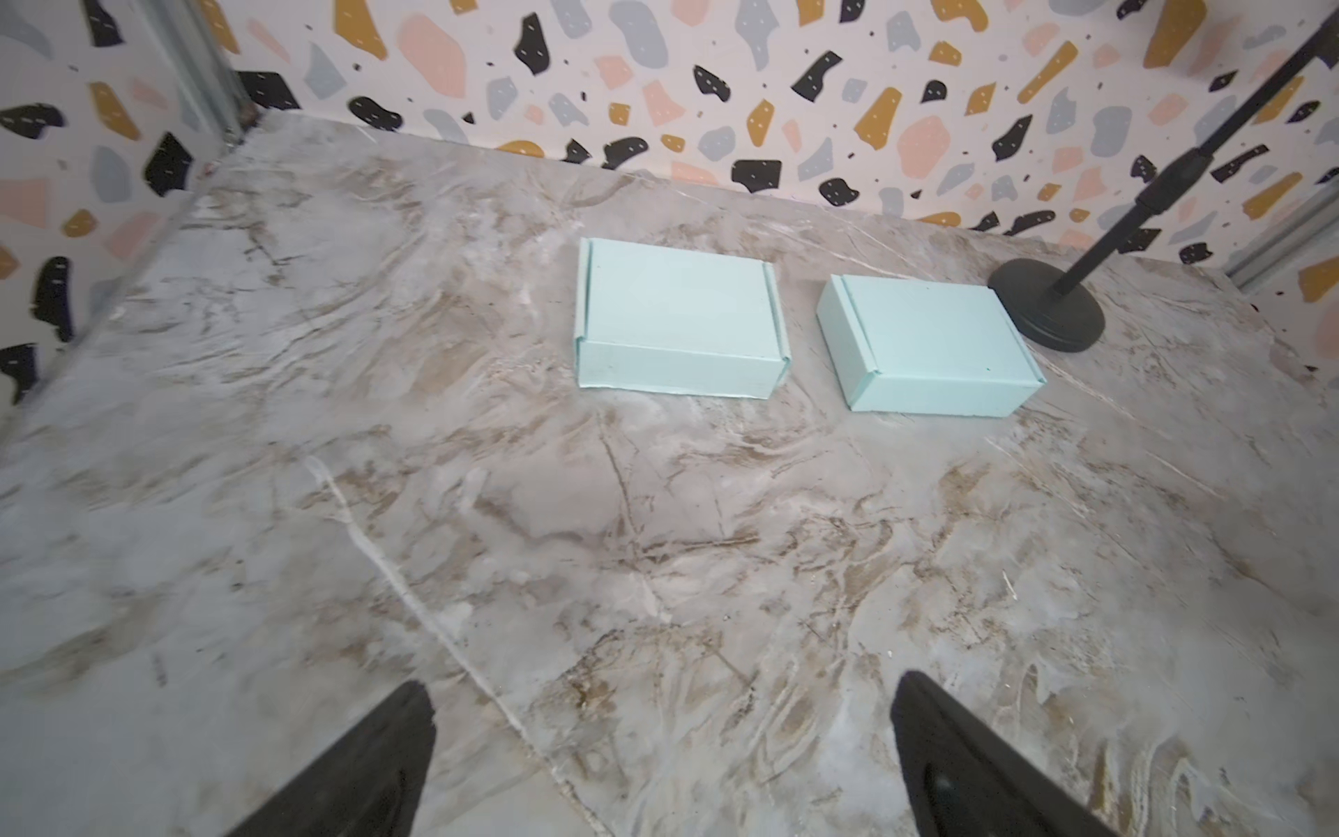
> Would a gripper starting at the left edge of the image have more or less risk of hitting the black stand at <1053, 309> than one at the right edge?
Less.
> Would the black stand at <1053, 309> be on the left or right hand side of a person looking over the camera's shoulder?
Right.
